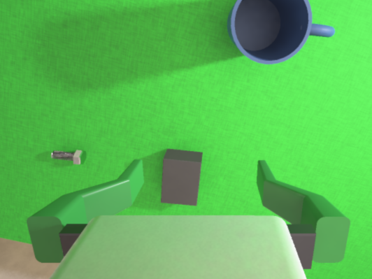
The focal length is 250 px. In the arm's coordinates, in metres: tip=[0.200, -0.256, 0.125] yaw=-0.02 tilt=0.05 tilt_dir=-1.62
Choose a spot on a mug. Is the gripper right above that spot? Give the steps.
Mug: pixel (273, 21)
Spot straight below the gripper: (210, 92)
Offset right in the picture ≈ 0.075 m
Offset up in the picture ≈ 0.089 m
Picture right, in the arm's axes = (cos(yaw), sin(yaw)) = (cos(-0.02), sin(-0.02)) = (1.000, -0.020)
Picture up, in the arm's axes = (-sin(yaw), cos(yaw)) = (0.020, 1.000)
Move = offset right × picture right + offset up × picture up = 0.075 × (1.000, -0.020) + 0.089 × (0.020, 1.000) = (0.077, 0.087) m
Goal = tip + move = (0.200, -0.256) + (0.077, 0.087) = (0.277, -0.169) m
Length of the move = √(0.077² + 0.087²) = 0.116 m
Lined up (within 0.02 m)? 0.116 ≥ 0.02, so no
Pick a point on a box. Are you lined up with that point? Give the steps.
Box: pixel (181, 177)
Spot straight below the gripper: (210, 92)
Offset right in the picture ≈ -0.038 m
Offset up in the picture ≈ -0.110 m
Picture right, in the arm's axes = (cos(yaw), sin(yaw)) = (cos(-0.02), sin(-0.02)) = (1.000, -0.020)
Picture up, in the arm's axes = (-sin(yaw), cos(yaw)) = (0.020, 1.000)
Move = offset right × picture right + offset up × picture up = -0.038 × (1.000, -0.020) + (-0.110) × (0.020, 1.000) = (-0.040, -0.109) m
Goal = tip + move = (0.200, -0.256) + (-0.040, -0.109) = (0.160, -0.365) m
Length of the move = √((-0.040)² + (-0.109)²) = 0.116 m
Lined up (within 0.02 m)? 0.116 ≥ 0.02, so no
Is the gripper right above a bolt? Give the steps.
Bolt: pixel (71, 156)
Spot straight below the gripper: (210, 92)
Offset right in the picture ≈ -0.189 m
Offset up in the picture ≈ -0.088 m
Picture right, in the arm's axes = (cos(yaw), sin(yaw)) = (cos(-0.02), sin(-0.02)) = (1.000, -0.020)
Picture up, in the arm's axes = (-sin(yaw), cos(yaw)) = (0.020, 1.000)
Move = offset right × picture right + offset up × picture up = -0.189 × (1.000, -0.020) + (-0.088) × (0.020, 1.000) = (-0.191, -0.084) m
Goal = tip + move = (0.200, -0.256) + (-0.191, -0.084) = (0.009, -0.340) m
Length of the move = √((-0.191)² + (-0.084)²) = 0.209 m
Lined up (within 0.02 m)? 0.209 ≥ 0.02, so no
